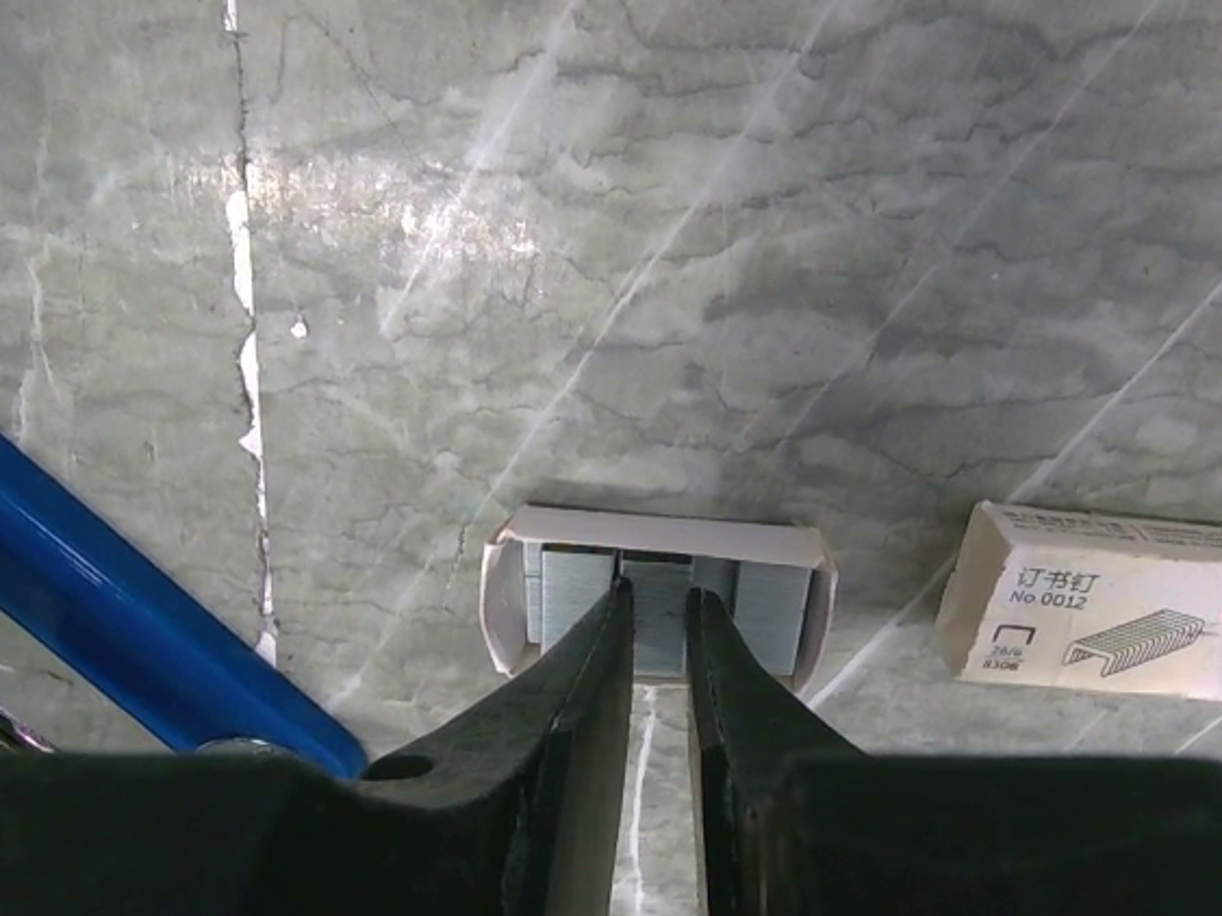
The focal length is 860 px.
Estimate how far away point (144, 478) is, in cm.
15.2
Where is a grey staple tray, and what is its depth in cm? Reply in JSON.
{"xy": [771, 571], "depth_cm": 14.5}
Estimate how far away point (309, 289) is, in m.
0.133
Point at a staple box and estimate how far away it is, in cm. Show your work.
Location: (1123, 600)
Endpoints: (1119, 692), (1134, 517)
Span in pixels = sqrt((1134 - 1119)^2 + (692 - 517)^2) = 176 px
True span ≈ 3.2 cm
Depth = focal length * true span / span in pixels = 860 * 3.2 / 176 = 15.6 cm
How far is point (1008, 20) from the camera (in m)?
0.112
